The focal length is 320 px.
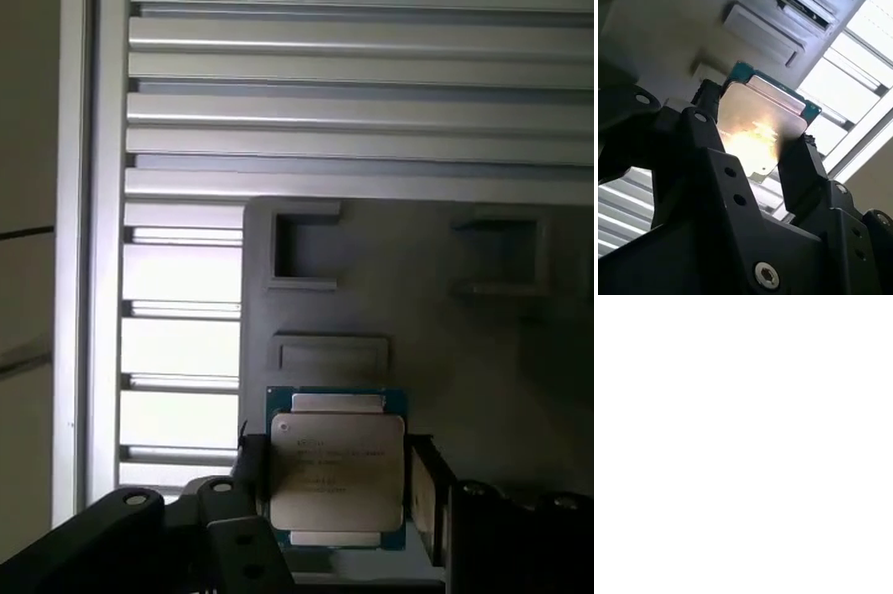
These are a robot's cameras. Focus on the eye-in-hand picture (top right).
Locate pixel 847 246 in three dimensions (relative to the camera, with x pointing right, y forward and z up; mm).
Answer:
(27, 84, -26)

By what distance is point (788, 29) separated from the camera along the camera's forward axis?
0.219 metres

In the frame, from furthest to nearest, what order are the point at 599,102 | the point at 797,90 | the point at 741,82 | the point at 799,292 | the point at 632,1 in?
the point at 797,90
the point at 632,1
the point at 741,82
the point at 599,102
the point at 799,292

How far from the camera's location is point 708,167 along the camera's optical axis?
84mm

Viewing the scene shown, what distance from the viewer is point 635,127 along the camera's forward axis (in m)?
0.101

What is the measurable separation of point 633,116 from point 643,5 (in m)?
0.145

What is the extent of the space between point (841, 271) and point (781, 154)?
78mm

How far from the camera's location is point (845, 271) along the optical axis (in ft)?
0.251

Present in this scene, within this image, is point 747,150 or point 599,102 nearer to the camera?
point 599,102

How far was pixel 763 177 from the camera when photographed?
0.531ft

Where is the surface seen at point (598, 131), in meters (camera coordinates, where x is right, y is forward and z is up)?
(-0.039, 0.083, 0.004)

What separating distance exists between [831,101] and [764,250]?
21.2cm

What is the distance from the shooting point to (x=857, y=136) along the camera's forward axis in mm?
280

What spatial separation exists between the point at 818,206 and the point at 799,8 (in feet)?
0.440

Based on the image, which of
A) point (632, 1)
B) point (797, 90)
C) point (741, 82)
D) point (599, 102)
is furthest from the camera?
point (797, 90)

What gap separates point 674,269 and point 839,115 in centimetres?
23.0

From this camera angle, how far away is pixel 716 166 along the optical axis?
85 mm

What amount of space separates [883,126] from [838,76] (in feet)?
0.218

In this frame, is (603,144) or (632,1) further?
(632,1)

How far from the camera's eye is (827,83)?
0.251m

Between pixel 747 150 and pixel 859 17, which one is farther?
pixel 859 17

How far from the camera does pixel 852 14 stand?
21.3 centimetres

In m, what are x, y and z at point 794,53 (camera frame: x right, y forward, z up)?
(0.035, 0.222, 0.067)
